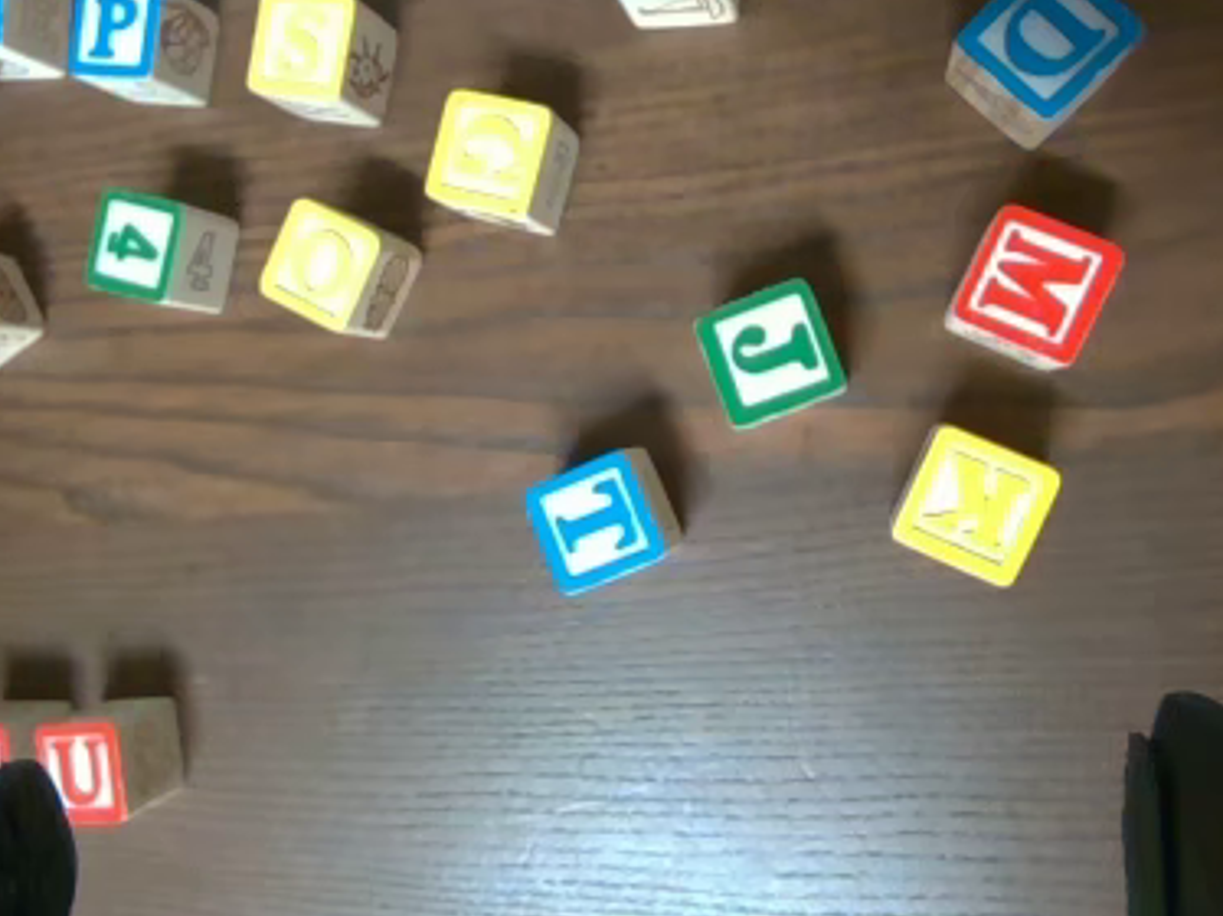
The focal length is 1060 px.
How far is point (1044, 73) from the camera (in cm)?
24.4
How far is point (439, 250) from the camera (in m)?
0.319
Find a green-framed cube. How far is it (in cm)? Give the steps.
Pixel: (779, 371)
Edge pixels: (749, 298), (793, 411)
Size in the image = √((793 - 749)² + (411 - 298)²) = 121 px
Actual size ≈ 3.0 cm
Depth = focal length · actual size / size in the image = 1060 · 3.0 / 121 = 26.3 cm
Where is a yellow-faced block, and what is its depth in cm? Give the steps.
Pixel: (982, 489)
Edge pixels: (913, 479), (1039, 533)
Size in the image = √((1039 - 913)² + (533 - 479)²) = 137 px
Actual size ≈ 3.1 cm
Depth = focal length · actual size / size in the image = 1060 · 3.1 / 137 = 24.0 cm
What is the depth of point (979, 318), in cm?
25.0
